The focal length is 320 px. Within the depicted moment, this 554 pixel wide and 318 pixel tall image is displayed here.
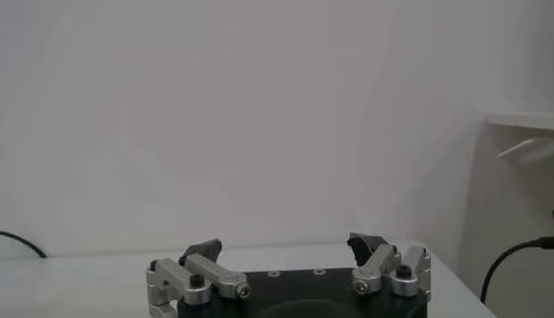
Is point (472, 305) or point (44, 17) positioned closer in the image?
point (472, 305)

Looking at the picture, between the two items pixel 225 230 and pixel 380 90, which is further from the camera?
pixel 225 230

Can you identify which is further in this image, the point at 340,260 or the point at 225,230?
the point at 225,230

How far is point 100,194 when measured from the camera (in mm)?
568

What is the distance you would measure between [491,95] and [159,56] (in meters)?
0.555

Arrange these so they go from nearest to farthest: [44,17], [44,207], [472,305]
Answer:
1. [472,305]
2. [44,17]
3. [44,207]

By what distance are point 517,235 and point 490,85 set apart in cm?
25.2

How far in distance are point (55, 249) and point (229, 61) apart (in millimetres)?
494

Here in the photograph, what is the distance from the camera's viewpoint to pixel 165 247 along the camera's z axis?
0.593 m

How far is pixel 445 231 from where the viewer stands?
1.916 ft

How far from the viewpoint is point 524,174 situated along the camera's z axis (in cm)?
50.2

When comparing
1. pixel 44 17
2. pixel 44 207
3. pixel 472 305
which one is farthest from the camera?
pixel 44 207

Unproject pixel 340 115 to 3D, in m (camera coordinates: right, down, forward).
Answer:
(0.107, -0.074, 0.539)

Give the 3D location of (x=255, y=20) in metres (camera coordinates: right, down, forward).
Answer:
(-0.035, -0.218, 0.503)

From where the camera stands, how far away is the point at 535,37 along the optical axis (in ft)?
1.694

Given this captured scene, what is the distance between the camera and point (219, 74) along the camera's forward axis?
52.1cm

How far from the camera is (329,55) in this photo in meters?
0.517

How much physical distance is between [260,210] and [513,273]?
1.414ft

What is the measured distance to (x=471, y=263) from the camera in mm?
586

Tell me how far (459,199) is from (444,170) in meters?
0.063

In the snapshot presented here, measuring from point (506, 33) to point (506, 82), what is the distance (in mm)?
76

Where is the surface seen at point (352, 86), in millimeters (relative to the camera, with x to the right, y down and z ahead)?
(125, -120, 528)

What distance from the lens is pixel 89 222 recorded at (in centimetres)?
58.1
